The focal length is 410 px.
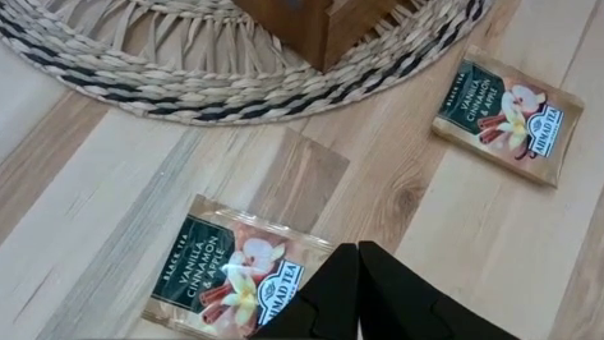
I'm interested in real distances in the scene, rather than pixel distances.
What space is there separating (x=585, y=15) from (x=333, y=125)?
18.4 cm

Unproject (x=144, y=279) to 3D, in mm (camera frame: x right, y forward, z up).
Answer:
(-77, 204, -54)

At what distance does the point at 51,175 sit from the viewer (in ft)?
0.72

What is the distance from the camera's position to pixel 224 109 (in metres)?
0.23

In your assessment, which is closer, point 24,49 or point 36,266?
point 36,266

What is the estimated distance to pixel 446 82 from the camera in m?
0.24

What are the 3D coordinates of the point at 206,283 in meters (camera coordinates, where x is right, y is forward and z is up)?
(-0.047, 0.202, -0.055)

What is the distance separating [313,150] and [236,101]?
5.0 cm

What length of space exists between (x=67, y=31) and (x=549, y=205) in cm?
28.8

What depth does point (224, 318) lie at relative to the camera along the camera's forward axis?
196 mm

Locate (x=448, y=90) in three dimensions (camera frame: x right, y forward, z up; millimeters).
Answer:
(86, 242, 47)

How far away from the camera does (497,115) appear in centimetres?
23.3

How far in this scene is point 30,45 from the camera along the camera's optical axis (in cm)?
24.2

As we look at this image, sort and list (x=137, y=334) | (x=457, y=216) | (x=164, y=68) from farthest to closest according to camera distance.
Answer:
(x=164, y=68) → (x=457, y=216) → (x=137, y=334)

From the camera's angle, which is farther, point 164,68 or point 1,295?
point 164,68

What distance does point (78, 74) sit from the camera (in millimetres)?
237

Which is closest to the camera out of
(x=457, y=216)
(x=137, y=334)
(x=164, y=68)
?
(x=137, y=334)

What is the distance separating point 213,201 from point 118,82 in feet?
0.29

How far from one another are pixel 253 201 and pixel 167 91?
0.08 meters

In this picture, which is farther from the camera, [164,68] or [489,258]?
[164,68]

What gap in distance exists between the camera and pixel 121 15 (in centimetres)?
25.0

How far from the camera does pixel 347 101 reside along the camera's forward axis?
235mm

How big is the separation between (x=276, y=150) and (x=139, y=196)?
7.5 cm
